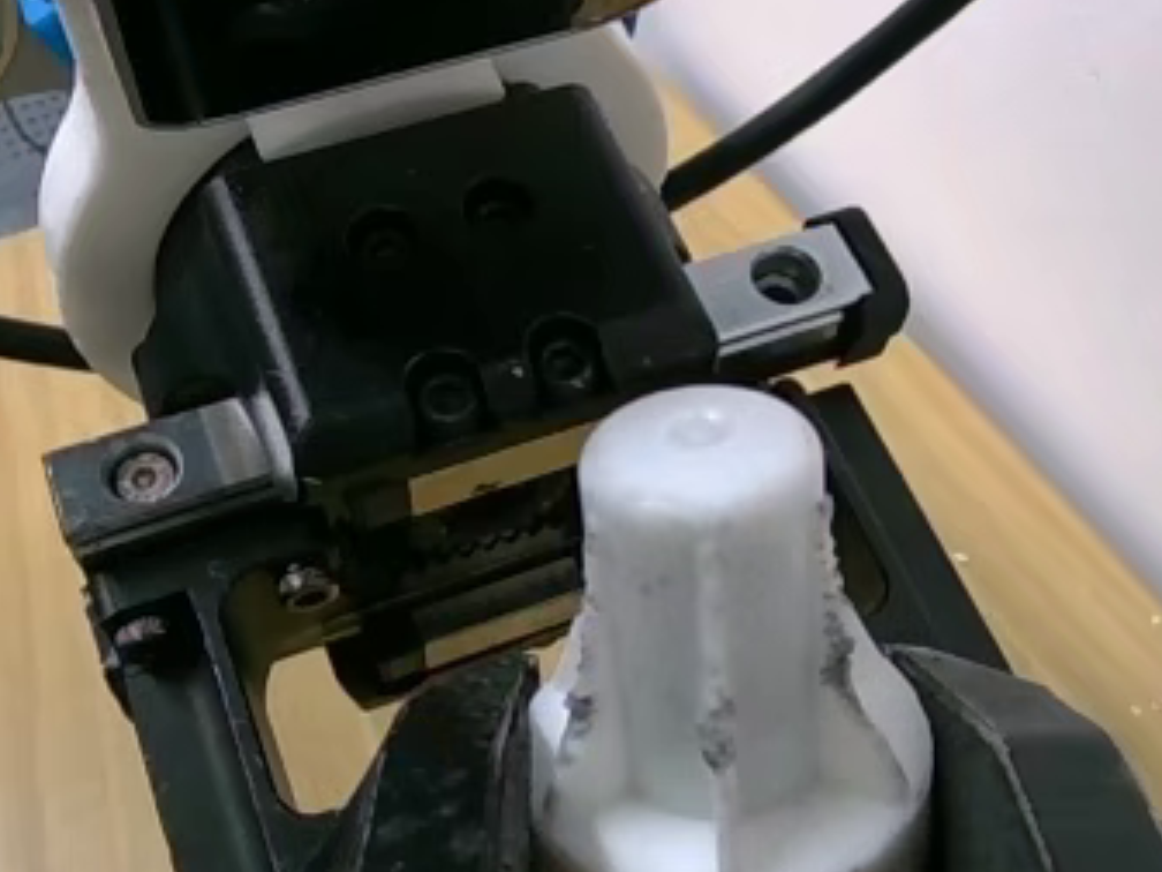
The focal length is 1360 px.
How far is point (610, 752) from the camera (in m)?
0.081
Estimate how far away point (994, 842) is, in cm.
7.5
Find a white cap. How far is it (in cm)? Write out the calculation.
Pixel: (731, 745)
Edge pixels: (534, 743), (928, 743)
Size in pixels = 928 − 534 = 394 px
Real size ≈ 2.4 cm
Distance = focal length × real size ÷ size in pixels = 1360 × 2.4 ÷ 394 = 8.3 cm
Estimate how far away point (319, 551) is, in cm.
12.7
